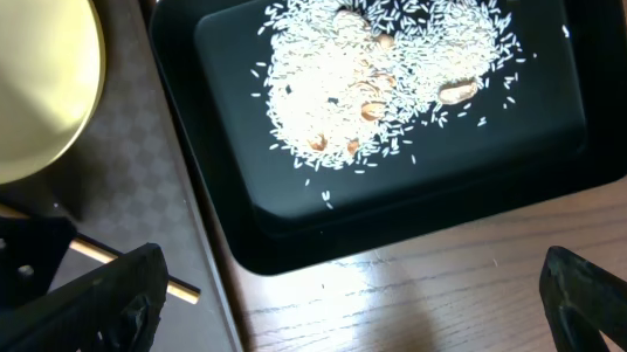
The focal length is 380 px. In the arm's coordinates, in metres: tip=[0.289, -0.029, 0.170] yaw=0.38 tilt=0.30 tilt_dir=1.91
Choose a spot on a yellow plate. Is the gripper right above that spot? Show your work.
Yellow plate: at (41, 73)
Where the gripper would land: (346, 155)
Error right in the image ≈ -0.213 m
Error up in the image ≈ 0.058 m
Image right, in the arm's axes = (cos(yaw), sin(yaw)) = (cos(0.38), sin(0.38)) = (0.929, 0.371)
Image up, in the arm's axes = (-sin(yaw), cos(yaw)) = (-0.371, 0.929)
Move = error right × image right + error up × image up = -0.213 × (0.929, 0.371) + 0.058 × (-0.371, 0.929) = (-0.219, -0.025) m
Goal = tip + move = (0.289, -0.029) + (-0.219, -0.025) = (0.070, -0.054) m
Distance to move = √((-0.219)² + (-0.025)²) = 0.220 m
Lined up (within 0.02 m)? 0.220 ≥ 0.02, so no
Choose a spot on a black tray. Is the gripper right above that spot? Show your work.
Black tray: at (558, 145)
Where the gripper would land: (346, 155)
Error right in the image ≈ 0.153 m
Error up in the image ≈ 0.007 m
Image right, in the arm's axes = (cos(yaw), sin(yaw)) = (cos(0.38), sin(0.38)) = (0.929, 0.371)
Image up, in the arm's axes = (-sin(yaw), cos(yaw)) = (-0.371, 0.929)
Move = error right × image right + error up × image up = 0.153 × (0.929, 0.371) + 0.007 × (-0.371, 0.929) = (0.140, 0.063) m
Goal = tip + move = (0.289, -0.029) + (0.140, 0.063) = (0.429, 0.034) m
Distance to move = √(0.140² + 0.063²) = 0.154 m
Lined up (within 0.02 m)? 0.154 ≥ 0.02, so no
